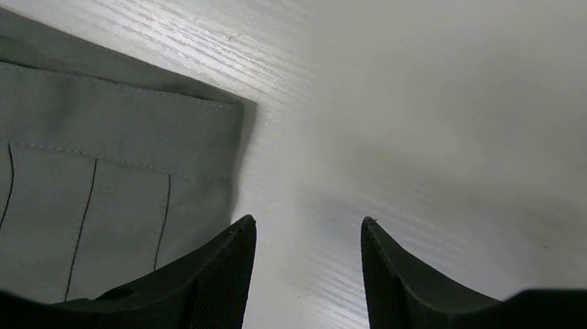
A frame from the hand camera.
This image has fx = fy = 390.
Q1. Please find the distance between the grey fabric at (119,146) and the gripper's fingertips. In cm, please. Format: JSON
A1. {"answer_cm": 11.3}

